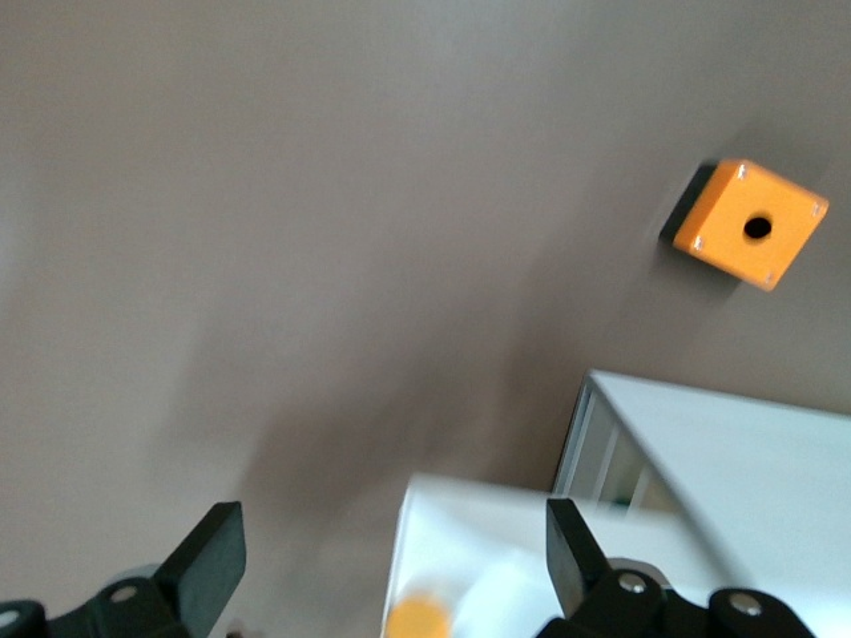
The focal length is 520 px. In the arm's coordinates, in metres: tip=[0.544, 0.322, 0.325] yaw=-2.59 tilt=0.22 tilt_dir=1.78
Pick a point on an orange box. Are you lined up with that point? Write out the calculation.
Orange box: at (751, 219)
Spot straight below the gripper: (439, 273)
Gap right in the image ≈ 0.242 m
Gap up in the image ≈ 0.056 m
Image right, in the arm's axes = (cos(yaw), sin(yaw)) = (cos(-2.59), sin(-2.59)) = (-0.852, -0.524)
Image up, in the arm's axes = (-sin(yaw), cos(yaw)) = (0.524, -0.852)
Move = gap right · image right + gap up · image up = 0.242 · (-0.852, -0.524) + 0.056 · (0.524, -0.852) = (-0.177, -0.175) m
New position = tip + move = (0.544, 0.322) + (-0.177, -0.175) = (0.367, 0.147) m
Length of the move = √((-0.177)² + (-0.175)²) = 0.249 m
Lined up (within 0.02 m)? 0.249 ≥ 0.02, so no
